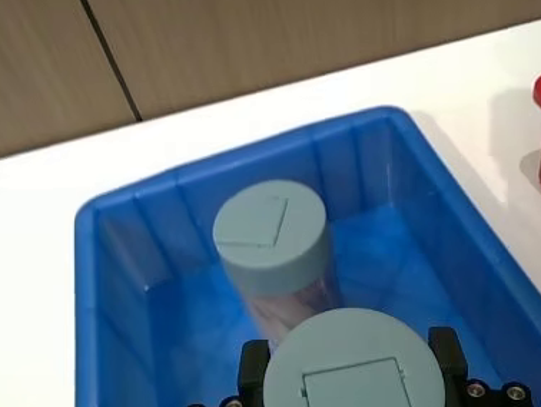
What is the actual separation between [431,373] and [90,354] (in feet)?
0.436

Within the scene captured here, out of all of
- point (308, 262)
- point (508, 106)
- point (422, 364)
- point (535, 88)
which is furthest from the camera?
point (508, 106)

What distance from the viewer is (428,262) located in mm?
304

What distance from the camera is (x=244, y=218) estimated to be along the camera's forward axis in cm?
24.1

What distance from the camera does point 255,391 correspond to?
0.168 meters

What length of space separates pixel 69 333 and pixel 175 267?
70 millimetres

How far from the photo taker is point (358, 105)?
0.425 metres

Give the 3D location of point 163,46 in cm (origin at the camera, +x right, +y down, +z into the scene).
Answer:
(-7.9, -11.7, 42.4)

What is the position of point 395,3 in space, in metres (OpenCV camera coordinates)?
(0.099, -0.158, 0.429)

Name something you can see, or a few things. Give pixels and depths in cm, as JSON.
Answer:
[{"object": "blue box", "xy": [126, 267], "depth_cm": 30.6}]

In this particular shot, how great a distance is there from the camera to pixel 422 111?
1.332ft

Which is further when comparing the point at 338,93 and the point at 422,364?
the point at 338,93

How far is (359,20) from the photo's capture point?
17.12 inches

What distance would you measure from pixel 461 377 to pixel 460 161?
22.7cm

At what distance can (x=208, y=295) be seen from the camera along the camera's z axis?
1.049 ft

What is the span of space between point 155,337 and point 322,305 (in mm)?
101

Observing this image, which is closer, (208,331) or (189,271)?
(208,331)

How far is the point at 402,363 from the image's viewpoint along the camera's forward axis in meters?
0.161
